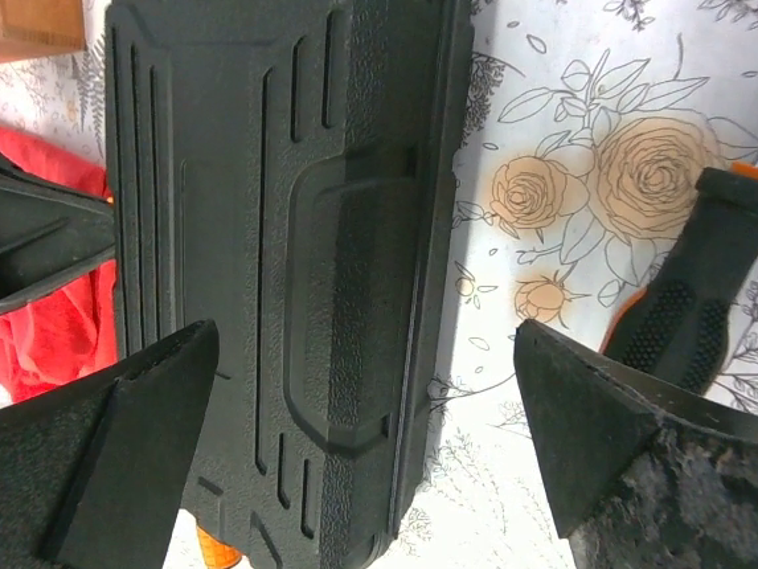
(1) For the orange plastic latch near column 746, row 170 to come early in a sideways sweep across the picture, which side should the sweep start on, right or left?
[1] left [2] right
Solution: [2] right
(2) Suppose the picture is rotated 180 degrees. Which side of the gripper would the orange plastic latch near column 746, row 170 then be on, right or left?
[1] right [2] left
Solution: [2] left
